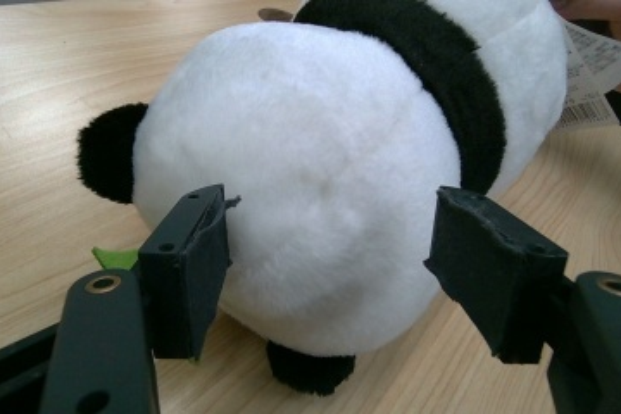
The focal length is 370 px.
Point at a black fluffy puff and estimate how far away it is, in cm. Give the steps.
Position in the image: (106, 138)
Endpoints: (100, 196), (115, 109)
Size in the image = √((115 - 100)² + (196 - 109)²) = 88 px
True size ≈ 3.3 cm
Distance = focal length × true size / size in the image = 370 × 3.3 / 88 = 13.9 cm
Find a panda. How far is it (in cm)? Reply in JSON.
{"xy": [352, 107], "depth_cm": 12.1}
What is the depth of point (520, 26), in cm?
16.4
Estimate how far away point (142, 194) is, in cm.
13.6
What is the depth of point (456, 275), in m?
0.089
